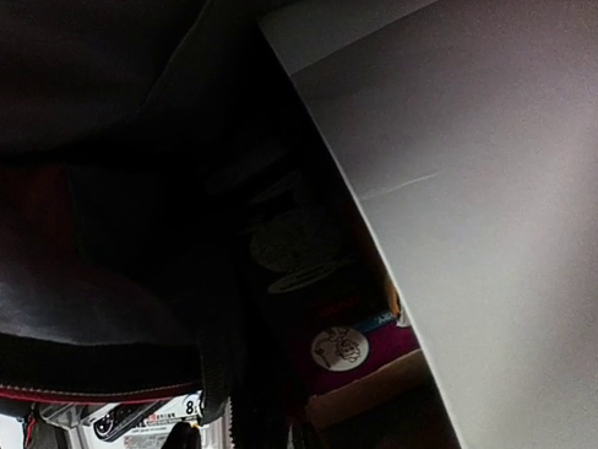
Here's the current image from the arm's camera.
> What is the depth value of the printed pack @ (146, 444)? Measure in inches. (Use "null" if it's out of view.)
11 inches from the camera.
